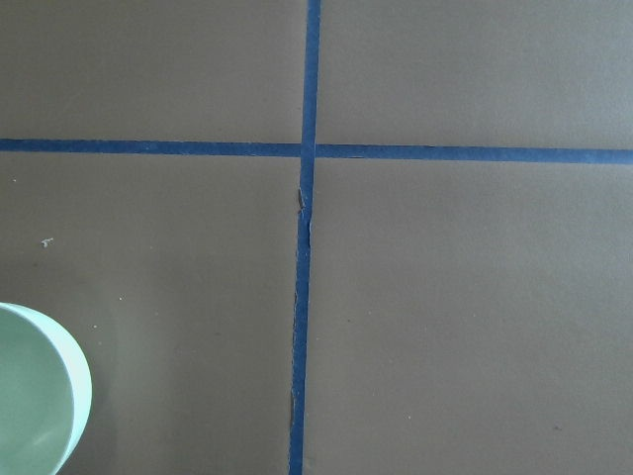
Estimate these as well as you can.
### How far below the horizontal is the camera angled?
86°

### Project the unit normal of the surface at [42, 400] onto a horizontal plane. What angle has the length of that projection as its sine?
2°

